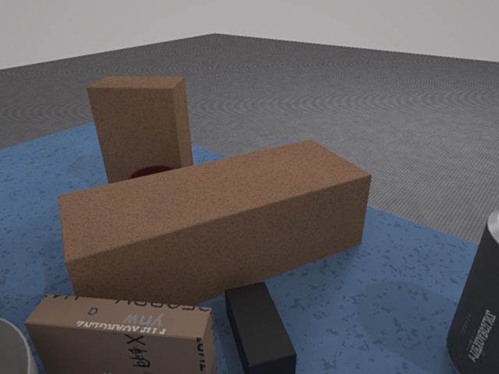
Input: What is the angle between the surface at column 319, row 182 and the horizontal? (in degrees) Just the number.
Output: 0
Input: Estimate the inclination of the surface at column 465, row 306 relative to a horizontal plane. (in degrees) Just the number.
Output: 90
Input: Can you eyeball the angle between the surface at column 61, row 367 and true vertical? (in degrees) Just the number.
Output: 0
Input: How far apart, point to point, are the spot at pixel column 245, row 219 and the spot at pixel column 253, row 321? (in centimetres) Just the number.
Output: 7.5
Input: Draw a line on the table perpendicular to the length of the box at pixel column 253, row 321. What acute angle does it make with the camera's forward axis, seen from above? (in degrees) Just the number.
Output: 74
